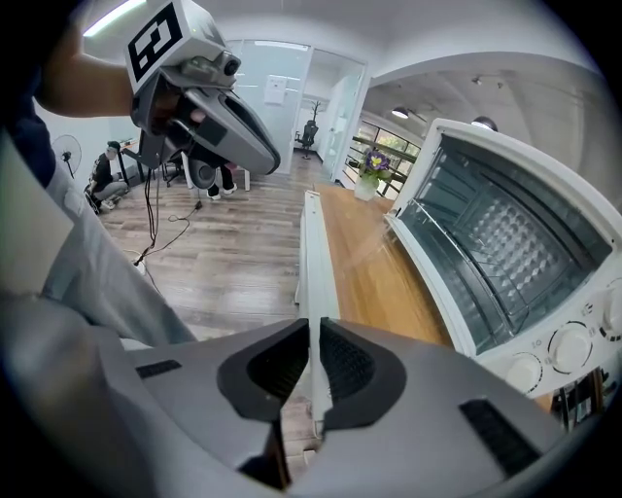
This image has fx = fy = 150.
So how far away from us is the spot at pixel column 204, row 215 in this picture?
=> It's about 133.3 centimetres away.
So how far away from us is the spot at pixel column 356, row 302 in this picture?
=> It's about 18.5 centimetres away.
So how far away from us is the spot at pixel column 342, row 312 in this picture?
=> It's about 17.0 centimetres away.
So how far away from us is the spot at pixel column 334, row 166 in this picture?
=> It's about 275.7 centimetres away.
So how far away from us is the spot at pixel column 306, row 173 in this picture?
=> It's about 284.1 centimetres away.
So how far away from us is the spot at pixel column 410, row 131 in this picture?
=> It's about 354.4 centimetres away.
